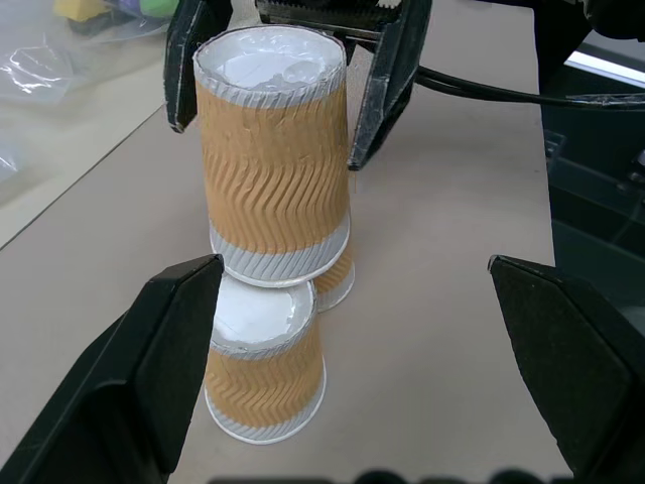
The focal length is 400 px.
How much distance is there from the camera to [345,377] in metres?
0.227

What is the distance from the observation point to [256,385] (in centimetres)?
16.4

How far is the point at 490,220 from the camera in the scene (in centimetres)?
31.6

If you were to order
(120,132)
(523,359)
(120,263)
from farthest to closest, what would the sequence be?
(120,132) → (120,263) → (523,359)

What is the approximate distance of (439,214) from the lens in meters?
0.318

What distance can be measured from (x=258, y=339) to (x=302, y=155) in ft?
0.233

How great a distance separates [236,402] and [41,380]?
0.411 ft

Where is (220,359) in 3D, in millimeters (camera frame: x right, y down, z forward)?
(-40, 45, 156)

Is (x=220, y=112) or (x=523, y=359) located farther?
(x=220, y=112)

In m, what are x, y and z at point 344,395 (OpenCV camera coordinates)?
(0.012, 0.084, 0.220)

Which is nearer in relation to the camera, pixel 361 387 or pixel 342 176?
pixel 342 176

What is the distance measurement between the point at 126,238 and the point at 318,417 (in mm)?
187

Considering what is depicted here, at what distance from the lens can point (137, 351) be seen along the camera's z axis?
62 millimetres

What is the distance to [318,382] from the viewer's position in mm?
205

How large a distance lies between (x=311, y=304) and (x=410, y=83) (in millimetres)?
91

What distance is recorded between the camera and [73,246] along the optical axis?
0.280m

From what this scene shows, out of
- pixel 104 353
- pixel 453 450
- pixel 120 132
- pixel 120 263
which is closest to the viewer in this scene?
pixel 104 353

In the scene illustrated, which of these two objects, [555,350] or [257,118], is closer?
[555,350]

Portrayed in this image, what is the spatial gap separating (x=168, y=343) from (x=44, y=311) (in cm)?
23.0

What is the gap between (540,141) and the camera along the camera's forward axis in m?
0.397

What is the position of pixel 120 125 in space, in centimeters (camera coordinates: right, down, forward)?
(-19.4, -11.5, 38.0)

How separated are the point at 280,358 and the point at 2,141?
30.6 cm

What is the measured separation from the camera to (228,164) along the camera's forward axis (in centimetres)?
13.1
